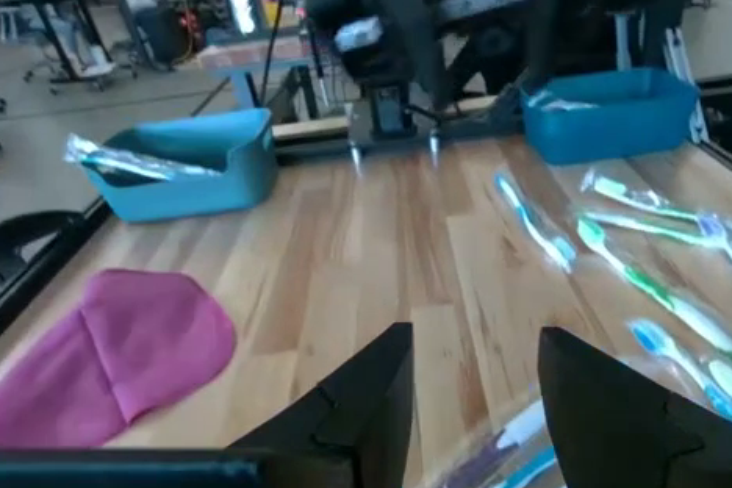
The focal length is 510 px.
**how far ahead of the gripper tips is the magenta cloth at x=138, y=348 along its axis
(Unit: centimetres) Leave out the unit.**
25.4

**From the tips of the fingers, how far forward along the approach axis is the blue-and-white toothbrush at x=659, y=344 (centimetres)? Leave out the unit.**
20.1

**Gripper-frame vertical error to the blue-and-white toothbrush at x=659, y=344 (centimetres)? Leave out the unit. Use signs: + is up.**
-10.7

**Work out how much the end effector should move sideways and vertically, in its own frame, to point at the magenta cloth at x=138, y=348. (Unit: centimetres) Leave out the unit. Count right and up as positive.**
[-24.2, -13.9]

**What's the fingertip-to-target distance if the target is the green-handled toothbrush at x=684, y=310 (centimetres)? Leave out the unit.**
30.9

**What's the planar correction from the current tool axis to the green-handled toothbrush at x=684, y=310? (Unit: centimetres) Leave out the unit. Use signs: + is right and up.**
[+17.2, -9.8]

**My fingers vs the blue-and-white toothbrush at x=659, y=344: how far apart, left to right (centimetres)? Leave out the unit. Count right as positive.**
+14.0

